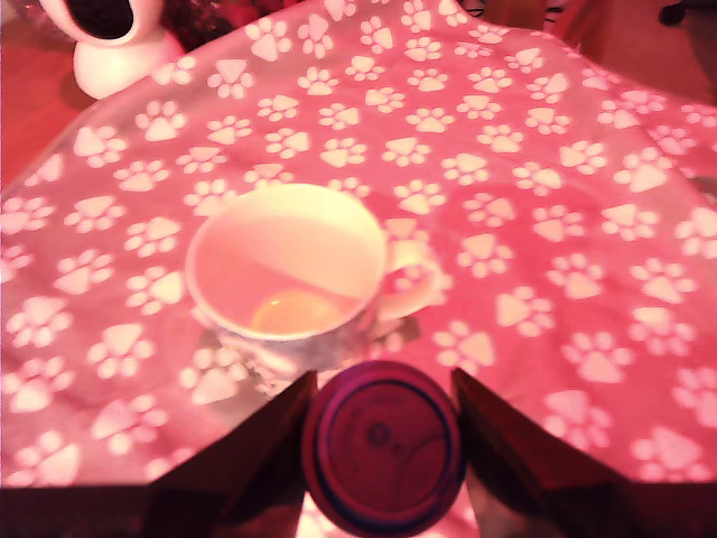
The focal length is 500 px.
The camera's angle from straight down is 37 degrees.
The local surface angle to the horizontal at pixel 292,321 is 1 degree.
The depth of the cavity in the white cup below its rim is 2.8 in.
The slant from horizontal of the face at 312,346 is 87 degrees.
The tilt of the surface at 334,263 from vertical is 7 degrees.
